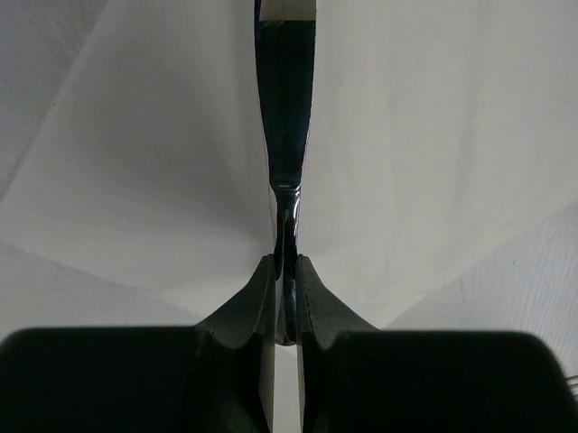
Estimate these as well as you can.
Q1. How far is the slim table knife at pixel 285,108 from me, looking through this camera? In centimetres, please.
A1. approx. 9.9 centimetres

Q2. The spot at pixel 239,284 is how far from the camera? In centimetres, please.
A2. approx. 18.1 centimetres

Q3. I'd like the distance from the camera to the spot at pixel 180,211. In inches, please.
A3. approx. 5.8 inches

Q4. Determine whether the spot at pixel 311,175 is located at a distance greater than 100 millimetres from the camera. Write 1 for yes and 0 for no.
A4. 1

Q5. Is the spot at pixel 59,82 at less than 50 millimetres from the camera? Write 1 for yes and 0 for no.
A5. 0

